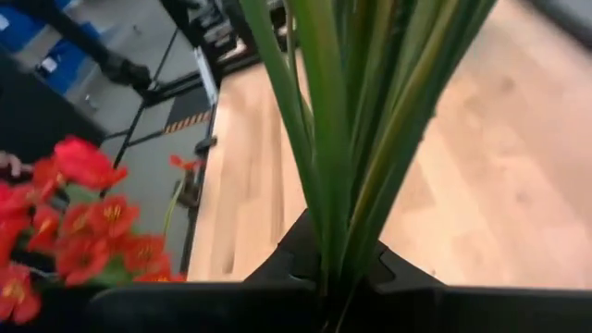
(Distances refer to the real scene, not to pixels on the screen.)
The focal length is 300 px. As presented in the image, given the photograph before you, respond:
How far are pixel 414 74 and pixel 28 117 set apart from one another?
9.898 feet

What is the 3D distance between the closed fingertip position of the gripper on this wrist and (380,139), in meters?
0.048

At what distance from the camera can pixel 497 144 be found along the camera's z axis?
443 mm

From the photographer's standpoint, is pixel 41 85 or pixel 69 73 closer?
pixel 41 85

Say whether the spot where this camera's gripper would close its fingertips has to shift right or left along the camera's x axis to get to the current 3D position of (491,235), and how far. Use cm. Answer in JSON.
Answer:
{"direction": "right", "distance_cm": 23.6}

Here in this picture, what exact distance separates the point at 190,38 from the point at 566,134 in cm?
80.6

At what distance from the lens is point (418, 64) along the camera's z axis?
0.064 meters

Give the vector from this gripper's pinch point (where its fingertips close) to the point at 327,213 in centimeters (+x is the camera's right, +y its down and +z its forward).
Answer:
(-0.3, -0.7, -3.5)

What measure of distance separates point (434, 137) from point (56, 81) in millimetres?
4119

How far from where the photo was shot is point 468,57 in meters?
0.564

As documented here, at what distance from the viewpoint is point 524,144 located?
42.8 centimetres

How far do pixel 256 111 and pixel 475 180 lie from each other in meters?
0.485

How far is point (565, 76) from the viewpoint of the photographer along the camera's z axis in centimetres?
46.6

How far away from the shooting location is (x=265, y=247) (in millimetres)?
491

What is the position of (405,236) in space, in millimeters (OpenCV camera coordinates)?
(151, 95, 417)

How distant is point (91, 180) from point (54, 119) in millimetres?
2887

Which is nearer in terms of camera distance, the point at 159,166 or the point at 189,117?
the point at 159,166

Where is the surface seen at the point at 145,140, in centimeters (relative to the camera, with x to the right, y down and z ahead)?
(-132.1, -24.9, 259.4)

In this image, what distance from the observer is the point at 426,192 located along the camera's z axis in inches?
17.41

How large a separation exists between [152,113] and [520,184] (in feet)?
9.977

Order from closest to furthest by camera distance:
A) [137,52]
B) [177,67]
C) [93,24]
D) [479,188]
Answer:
1. [479,188]
2. [177,67]
3. [137,52]
4. [93,24]

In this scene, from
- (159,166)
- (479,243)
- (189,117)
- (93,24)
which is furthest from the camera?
(93,24)

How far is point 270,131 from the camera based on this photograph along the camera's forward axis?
2.154 feet

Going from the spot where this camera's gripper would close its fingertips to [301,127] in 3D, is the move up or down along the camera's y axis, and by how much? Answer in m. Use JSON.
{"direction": "up", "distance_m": 0.029}

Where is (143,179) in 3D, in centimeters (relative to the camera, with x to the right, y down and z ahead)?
(-116.0, 8.5, 225.1)

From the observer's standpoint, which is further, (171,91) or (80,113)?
(80,113)

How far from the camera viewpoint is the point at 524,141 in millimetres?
432
